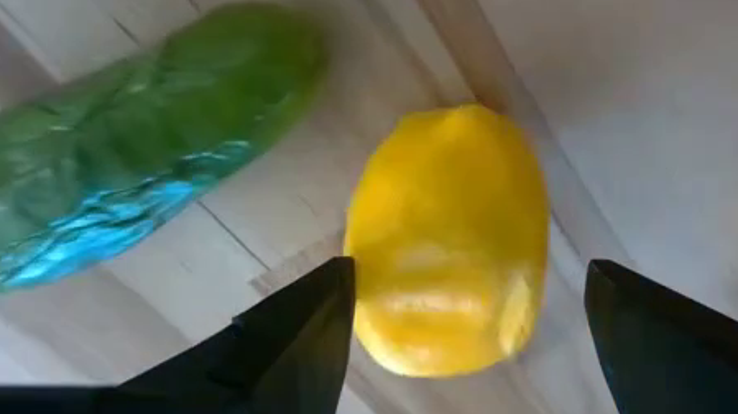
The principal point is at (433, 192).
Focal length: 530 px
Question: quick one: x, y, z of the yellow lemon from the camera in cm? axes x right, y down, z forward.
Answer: (0.3, 0.9, 10.3)

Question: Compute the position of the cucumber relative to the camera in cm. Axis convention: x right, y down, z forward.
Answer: (-6.8, -0.8, 10.6)

